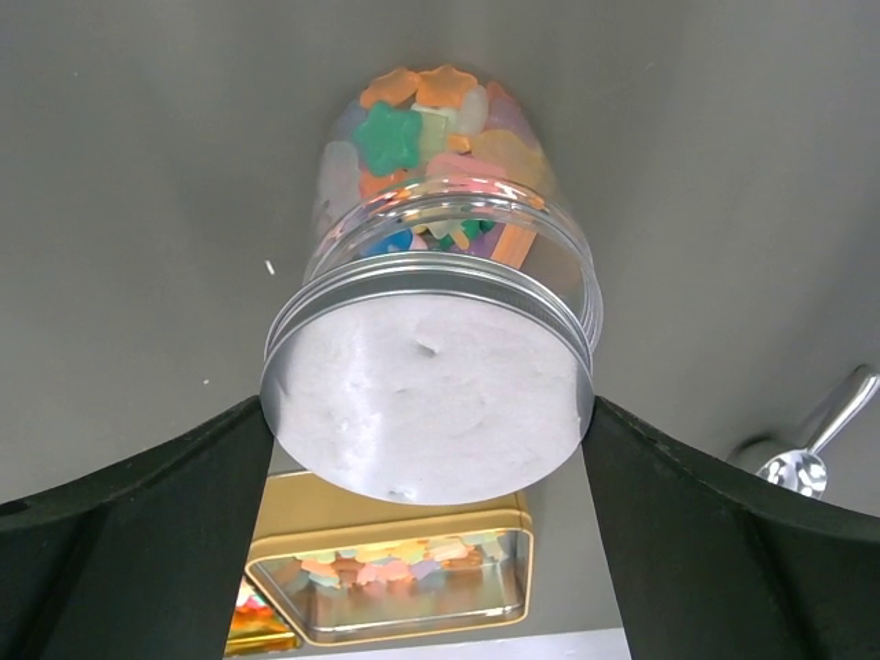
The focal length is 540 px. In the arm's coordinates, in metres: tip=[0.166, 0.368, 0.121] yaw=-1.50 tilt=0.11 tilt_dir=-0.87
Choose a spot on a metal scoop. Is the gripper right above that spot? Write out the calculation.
Metal scoop: at (784, 464)
Where the gripper would land: (426, 407)
Error right in the image ~ 0.249 m
Error up in the image ~ -0.196 m
Image right, in the arm's axes = (cos(yaw), sin(yaw)) = (cos(-1.50), sin(-1.50)) = (0.071, -0.997)
Image up, in the arm's axes = (-sin(yaw), cos(yaw)) = (0.997, 0.071)
Move = error right * image right + error up * image up = 0.249 * (0.071, -0.997) + (-0.196) * (0.997, 0.071) = (-0.178, -0.262) m
Target = tip + move = (0.166, 0.368) + (-0.178, -0.262) = (-0.012, 0.106) m
Length of the move = sqrt((-0.178)**2 + (-0.262)**2) = 0.317 m
Lined up (within 0.02 m)? 0.317 >= 0.02, so no
